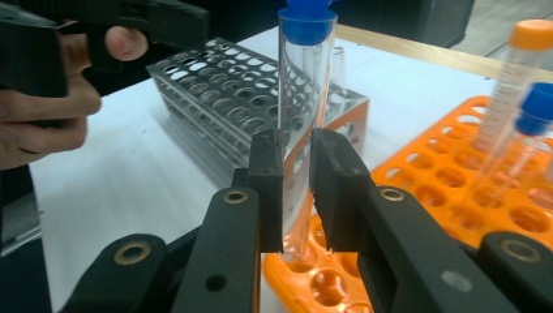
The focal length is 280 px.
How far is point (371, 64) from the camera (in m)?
0.422
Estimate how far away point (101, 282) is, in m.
0.049
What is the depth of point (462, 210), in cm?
16.9
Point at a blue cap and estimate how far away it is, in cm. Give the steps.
Position in the image: (532, 121)
Endpoints: (534, 85), (534, 134)
Span in pixels = 134 − 85 = 49 px
Real span ≈ 2.1 cm
Depth = focal length × real span ÷ span in pixels = 280 × 2.1 ÷ 49 = 12.0 cm
